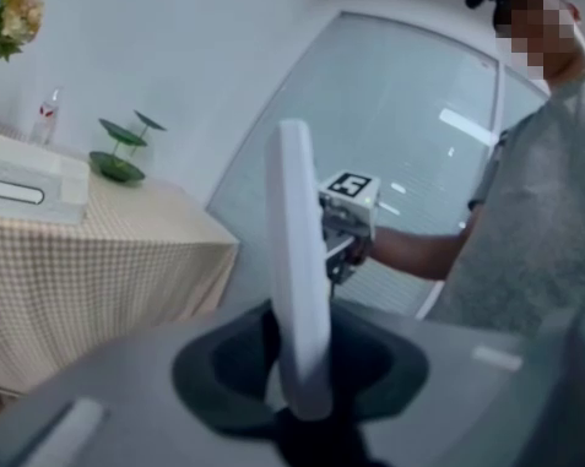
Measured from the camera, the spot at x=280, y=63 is 78.3 centimeters away.
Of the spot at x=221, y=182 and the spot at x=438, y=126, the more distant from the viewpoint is the spot at x=221, y=182.
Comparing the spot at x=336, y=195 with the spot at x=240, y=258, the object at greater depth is the spot at x=240, y=258.
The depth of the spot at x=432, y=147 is 60.3 centimeters.
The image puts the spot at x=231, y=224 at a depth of 86.8 centimeters.
